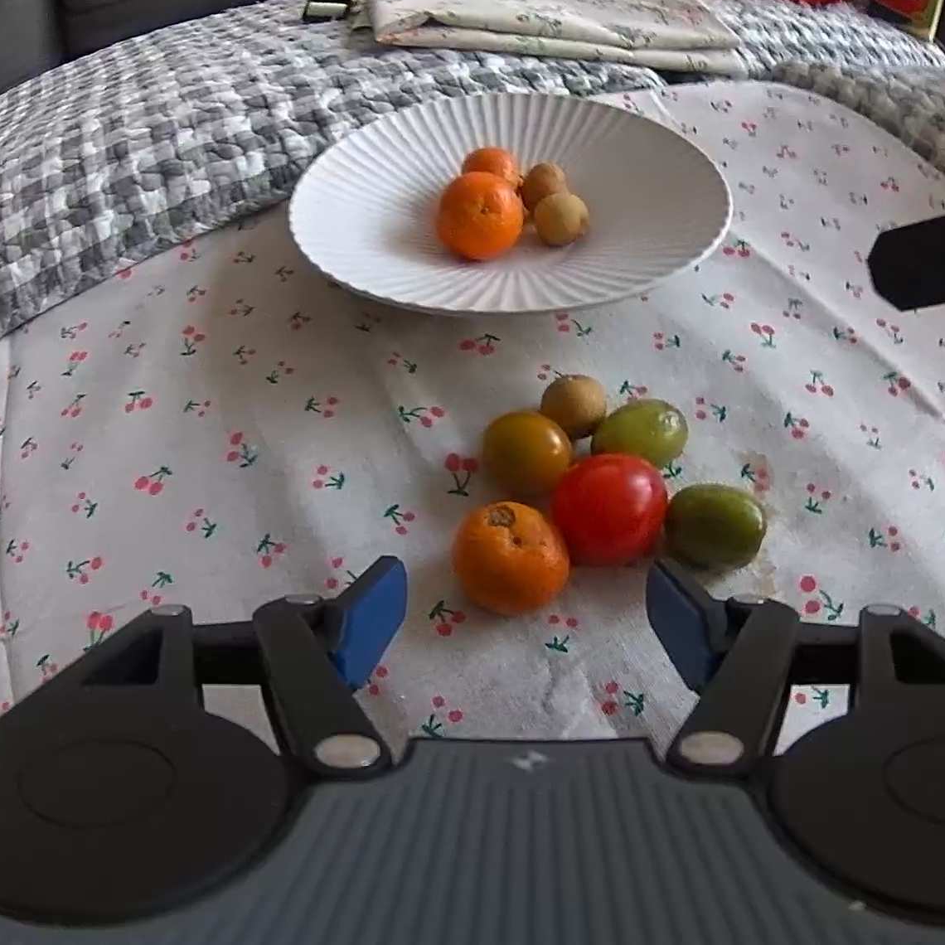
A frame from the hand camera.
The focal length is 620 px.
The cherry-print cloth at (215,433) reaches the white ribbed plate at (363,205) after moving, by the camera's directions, 4 centimeters right, 12 centimeters up and 6 centimeters forward.
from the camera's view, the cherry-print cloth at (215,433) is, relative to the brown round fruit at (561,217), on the left.
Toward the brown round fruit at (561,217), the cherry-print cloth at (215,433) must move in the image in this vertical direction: up.
